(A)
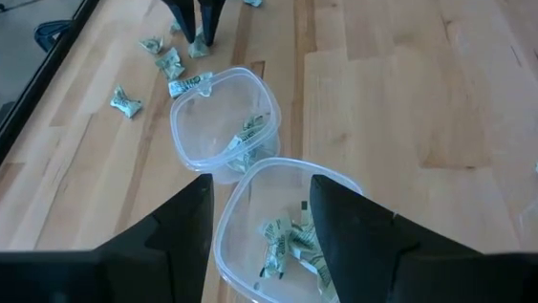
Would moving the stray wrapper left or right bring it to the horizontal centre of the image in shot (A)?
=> right
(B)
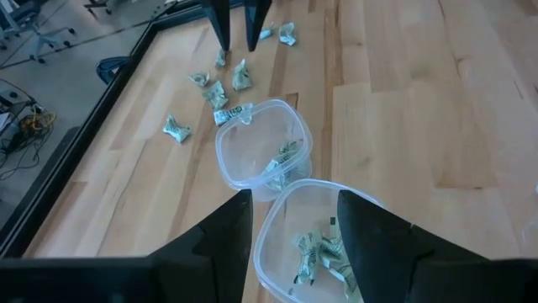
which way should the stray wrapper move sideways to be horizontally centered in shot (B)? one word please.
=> right
